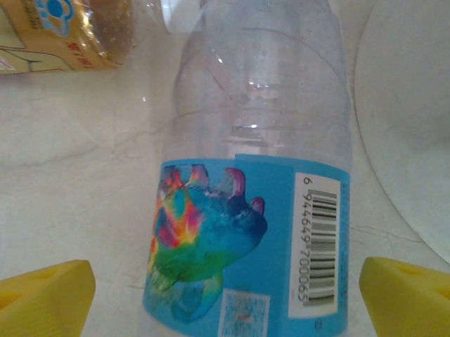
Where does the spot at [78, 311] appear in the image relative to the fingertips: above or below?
In the image, the spot at [78, 311] is below the fingertips.
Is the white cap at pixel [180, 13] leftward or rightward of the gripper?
The answer is left.
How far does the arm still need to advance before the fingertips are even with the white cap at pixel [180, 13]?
The white cap at pixel [180, 13] is 0.072 metres ahead.
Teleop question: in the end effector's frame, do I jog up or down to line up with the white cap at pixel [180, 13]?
For pointing at the white cap at pixel [180, 13], the required vertical shift in the gripper's own frame is up.
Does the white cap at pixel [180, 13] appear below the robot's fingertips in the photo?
No.
